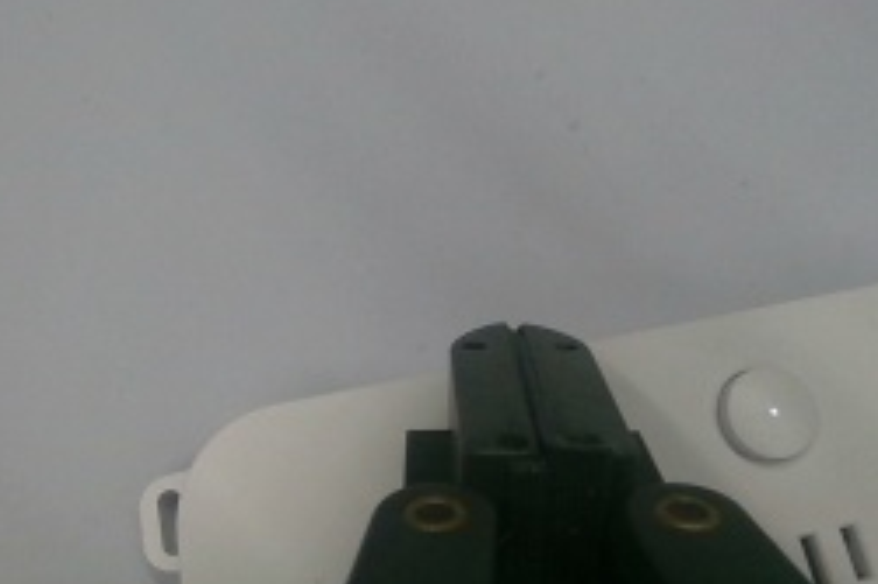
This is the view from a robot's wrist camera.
**Question:** How much distance separates the camera from the round white button at (767, 407)? I need it in inches. No need to be exact. Say it as you would aloud.
**Answer:** four inches

